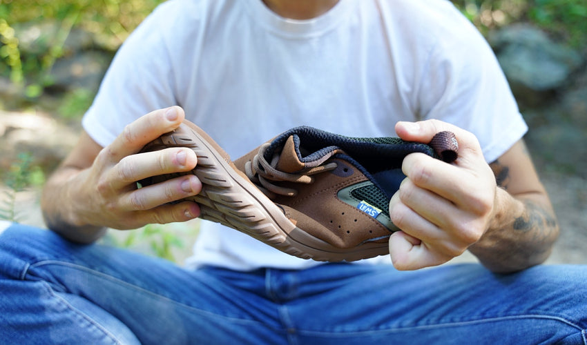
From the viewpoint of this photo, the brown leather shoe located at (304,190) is 26 in away.
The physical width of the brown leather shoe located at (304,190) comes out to 4 in.
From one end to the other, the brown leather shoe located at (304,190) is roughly 11 in.
